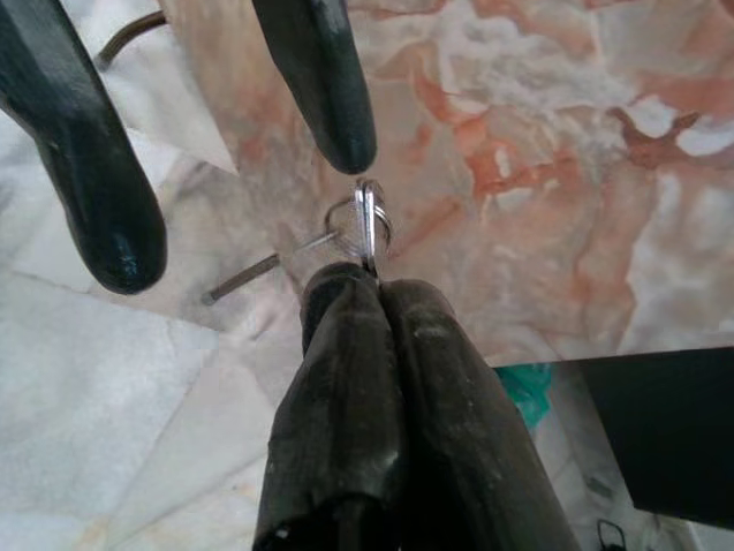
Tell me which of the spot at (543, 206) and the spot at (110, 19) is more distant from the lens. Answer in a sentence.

In this photo, of the spot at (543, 206) and the spot at (110, 19), the more distant one is the spot at (110, 19).

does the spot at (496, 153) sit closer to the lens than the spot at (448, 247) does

Yes.

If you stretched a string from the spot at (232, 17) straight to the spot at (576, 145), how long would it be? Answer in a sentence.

The segment joining the spot at (232, 17) and the spot at (576, 145) has a length of 440 mm.

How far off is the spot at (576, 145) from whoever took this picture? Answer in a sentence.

From the look of it, the spot at (576, 145) is 331 mm from the camera.

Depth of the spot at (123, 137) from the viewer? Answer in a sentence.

The estimated depth of the spot at (123, 137) from the camera is 94 mm.

